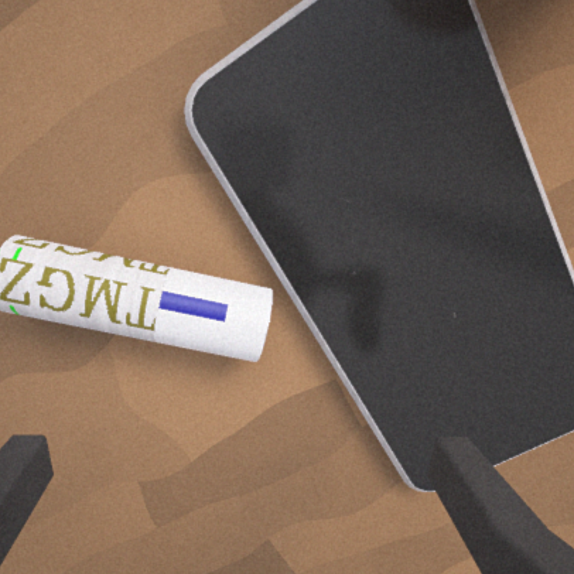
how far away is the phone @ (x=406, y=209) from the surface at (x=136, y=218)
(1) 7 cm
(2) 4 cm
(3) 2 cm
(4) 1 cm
1
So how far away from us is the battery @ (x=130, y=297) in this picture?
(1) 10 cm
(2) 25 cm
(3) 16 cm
1
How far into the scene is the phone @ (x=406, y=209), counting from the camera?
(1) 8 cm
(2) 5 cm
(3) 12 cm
3
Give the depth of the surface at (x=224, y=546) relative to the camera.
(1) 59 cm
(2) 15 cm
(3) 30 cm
2
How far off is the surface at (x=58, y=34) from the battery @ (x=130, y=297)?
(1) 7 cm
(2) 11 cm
1
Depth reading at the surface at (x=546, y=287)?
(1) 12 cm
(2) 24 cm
1
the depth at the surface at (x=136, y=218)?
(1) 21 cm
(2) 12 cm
2
